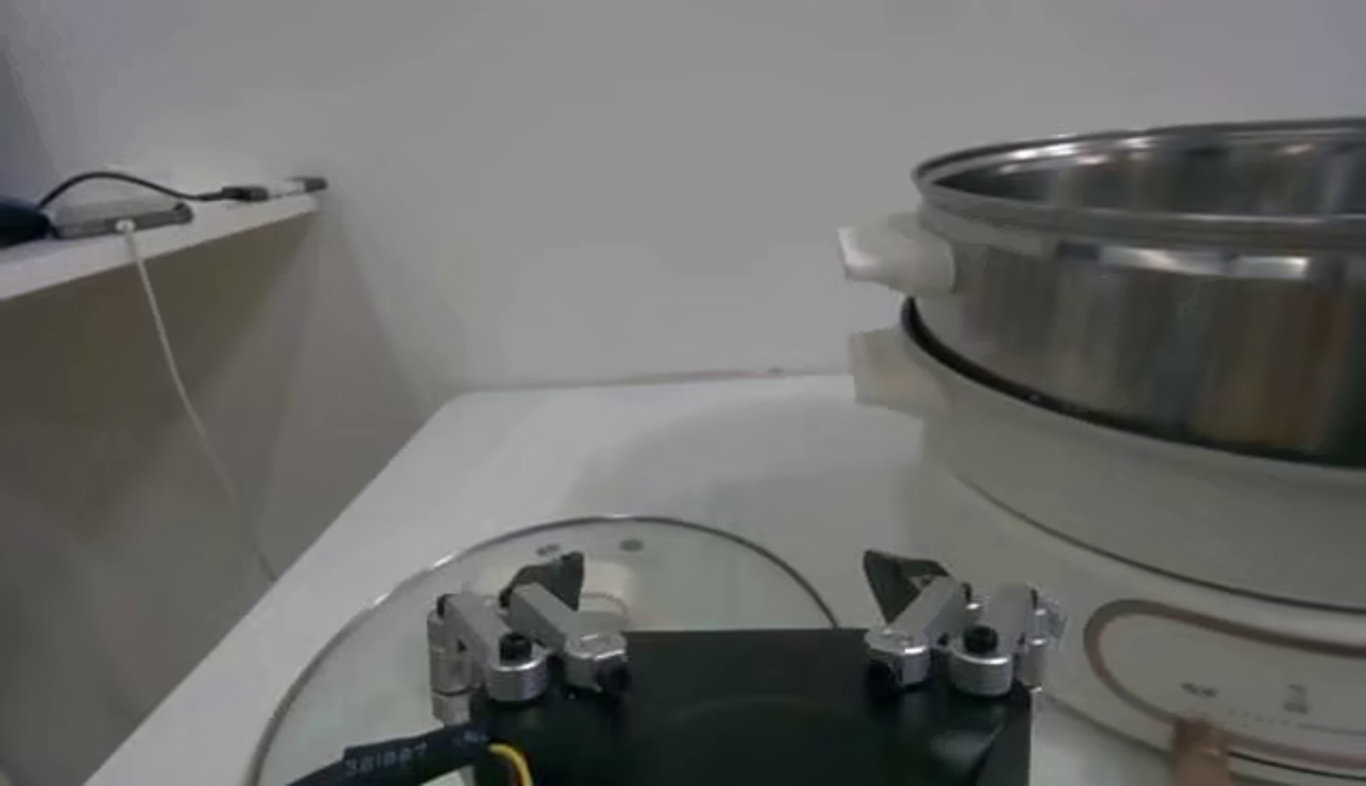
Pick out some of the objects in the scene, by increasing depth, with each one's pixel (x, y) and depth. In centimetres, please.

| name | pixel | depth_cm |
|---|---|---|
| stainless steel steamer pot | [1202, 285] | 20.7 |
| white electric cooker | [1228, 590] | 24.3 |
| glass lid | [370, 682] | 36.1 |
| white shelf | [48, 263] | 41.4 |
| white cable | [126, 229] | 46.4 |
| gray power bank | [101, 218] | 47.6 |

